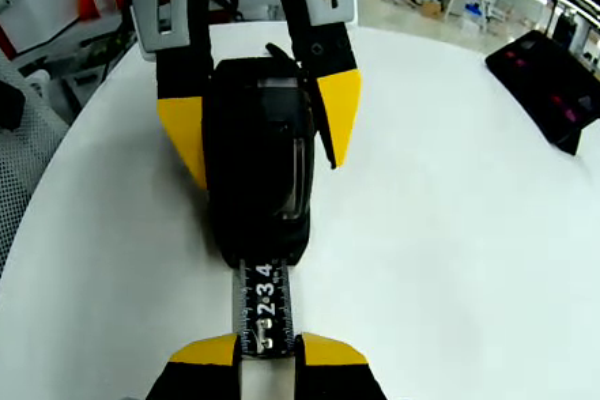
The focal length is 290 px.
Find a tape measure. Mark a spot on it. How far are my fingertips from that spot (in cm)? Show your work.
Where the fingertips would meet: at (276, 325), depth ≈ 12.5 cm
Tape measure: at (263, 325), depth ≈ 11.8 cm
Ahead = object depth − fingertip depth = 11.8 − 12.5 = -0.7 cm
Right of the fingertips ≈ -0.6 cm
Down from the fingertips ≈ -0.3 cm
Distance = √(ahead² + right² + down²) = √((-0.7)² + (-0.6)² + (-0.3)²) = 1.0 cm
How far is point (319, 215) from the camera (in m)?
0.169
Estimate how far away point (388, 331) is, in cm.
12.3
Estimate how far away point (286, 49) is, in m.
0.341
